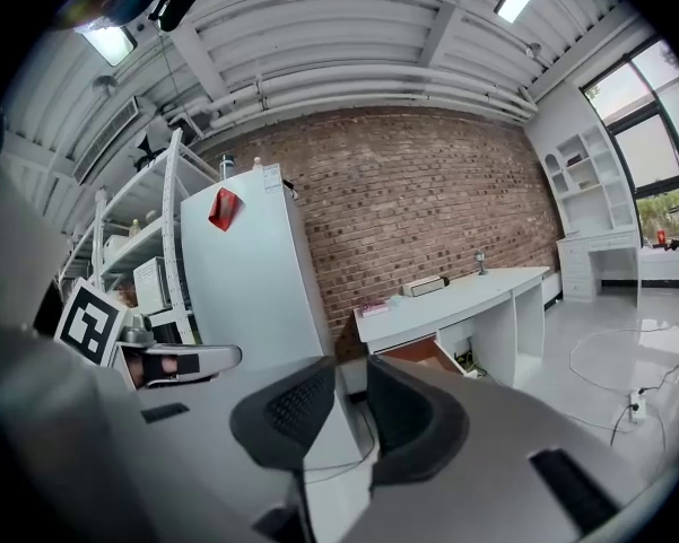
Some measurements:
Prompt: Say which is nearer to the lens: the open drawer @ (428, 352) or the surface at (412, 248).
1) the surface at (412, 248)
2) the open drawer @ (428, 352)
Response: 2) the open drawer @ (428, 352)

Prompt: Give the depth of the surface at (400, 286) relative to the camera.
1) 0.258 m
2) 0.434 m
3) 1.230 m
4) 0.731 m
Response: 3) 1.230 m

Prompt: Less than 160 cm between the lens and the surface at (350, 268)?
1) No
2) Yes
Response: 2) Yes

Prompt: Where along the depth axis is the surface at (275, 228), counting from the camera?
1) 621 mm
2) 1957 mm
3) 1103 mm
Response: 1) 621 mm

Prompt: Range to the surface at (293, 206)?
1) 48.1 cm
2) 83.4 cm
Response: 2) 83.4 cm

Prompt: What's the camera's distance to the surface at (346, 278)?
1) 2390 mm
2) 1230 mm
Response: 2) 1230 mm

